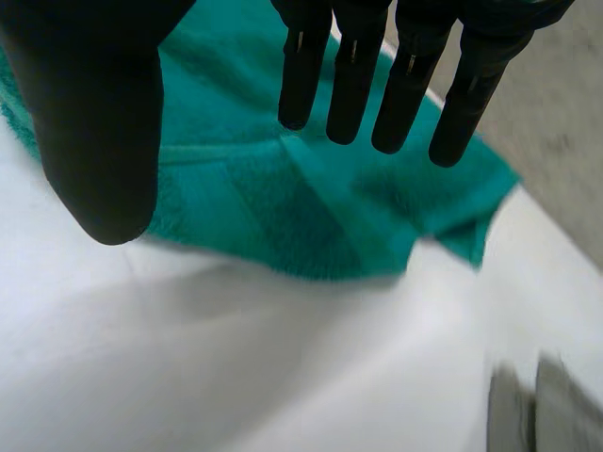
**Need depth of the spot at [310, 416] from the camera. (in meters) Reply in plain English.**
Somewhere near 0.163 m.

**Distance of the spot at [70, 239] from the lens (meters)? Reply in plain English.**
The camera is 0.157 m from the spot at [70, 239].

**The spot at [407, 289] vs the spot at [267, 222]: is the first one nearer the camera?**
No

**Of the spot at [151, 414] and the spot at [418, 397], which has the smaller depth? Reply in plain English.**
The spot at [151, 414].

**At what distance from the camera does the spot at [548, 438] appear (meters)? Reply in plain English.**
Around 0.193 m.

